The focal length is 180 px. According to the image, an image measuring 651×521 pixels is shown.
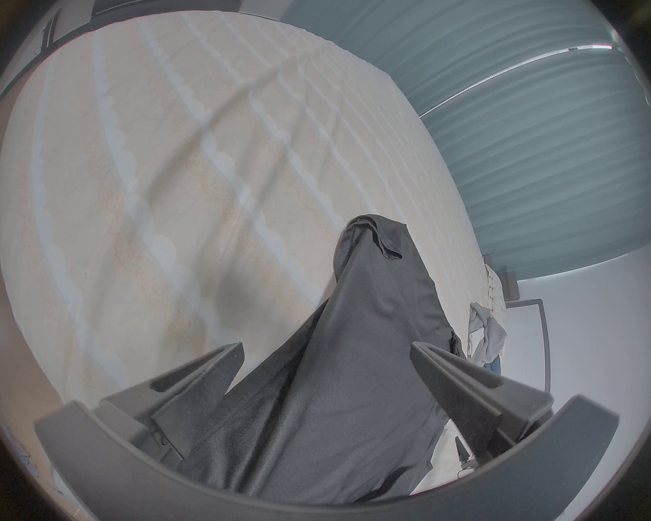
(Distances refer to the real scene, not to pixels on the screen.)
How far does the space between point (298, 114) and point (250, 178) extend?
131 mm

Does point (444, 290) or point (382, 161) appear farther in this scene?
point (444, 290)

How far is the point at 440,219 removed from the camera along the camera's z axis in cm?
46.7

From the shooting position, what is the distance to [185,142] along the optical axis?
10.6 cm

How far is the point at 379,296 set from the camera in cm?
20.6

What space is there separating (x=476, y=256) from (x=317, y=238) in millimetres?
1138

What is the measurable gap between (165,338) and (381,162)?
370 millimetres

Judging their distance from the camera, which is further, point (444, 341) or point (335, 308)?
point (444, 341)

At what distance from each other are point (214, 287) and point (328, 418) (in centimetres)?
15.1

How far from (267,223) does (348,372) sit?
15.7cm

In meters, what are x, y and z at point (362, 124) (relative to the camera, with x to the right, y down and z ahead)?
(0.071, -0.259, 0.293)

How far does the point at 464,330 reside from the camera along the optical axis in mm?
459

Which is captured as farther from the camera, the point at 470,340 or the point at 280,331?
the point at 470,340

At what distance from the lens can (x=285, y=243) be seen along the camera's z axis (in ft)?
0.50

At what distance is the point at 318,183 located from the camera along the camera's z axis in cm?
18.9

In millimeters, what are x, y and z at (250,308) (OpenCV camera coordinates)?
(-54, 35, 124)

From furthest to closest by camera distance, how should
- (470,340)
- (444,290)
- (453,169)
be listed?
1. (453,169)
2. (470,340)
3. (444,290)

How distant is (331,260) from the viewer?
18.0cm

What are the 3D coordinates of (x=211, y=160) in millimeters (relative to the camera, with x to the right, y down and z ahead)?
(-92, -81, 121)

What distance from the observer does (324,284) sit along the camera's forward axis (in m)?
0.17

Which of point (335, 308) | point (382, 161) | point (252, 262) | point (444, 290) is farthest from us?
point (444, 290)

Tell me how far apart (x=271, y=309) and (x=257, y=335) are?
0.073ft

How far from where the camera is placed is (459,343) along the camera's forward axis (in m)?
0.36
